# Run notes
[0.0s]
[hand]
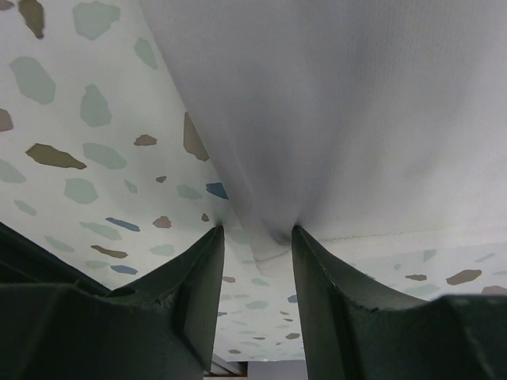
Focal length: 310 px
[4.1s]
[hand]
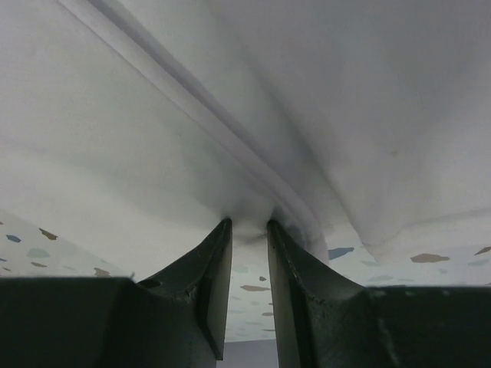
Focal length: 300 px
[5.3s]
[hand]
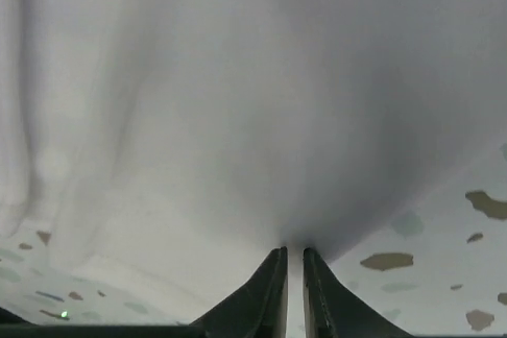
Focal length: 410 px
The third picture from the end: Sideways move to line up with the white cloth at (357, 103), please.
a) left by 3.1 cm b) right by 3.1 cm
b) right by 3.1 cm
